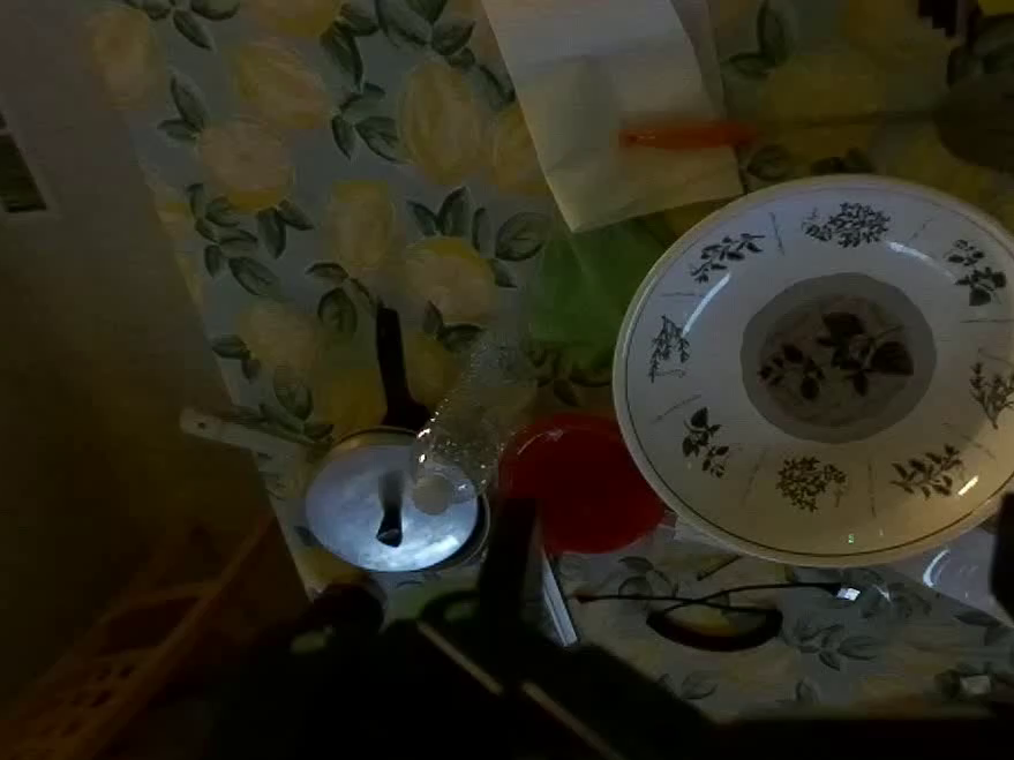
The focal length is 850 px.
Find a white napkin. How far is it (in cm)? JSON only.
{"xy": [609, 67], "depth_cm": 59.5}
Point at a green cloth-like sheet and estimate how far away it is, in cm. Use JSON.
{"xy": [591, 284], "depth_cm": 69.3}
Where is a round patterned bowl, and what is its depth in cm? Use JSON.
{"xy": [839, 482], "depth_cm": 71.3}
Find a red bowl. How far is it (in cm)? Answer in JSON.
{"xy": [580, 482], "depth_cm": 76.6}
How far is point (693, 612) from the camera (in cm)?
87.5
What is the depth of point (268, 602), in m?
1.754
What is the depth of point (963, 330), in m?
0.634
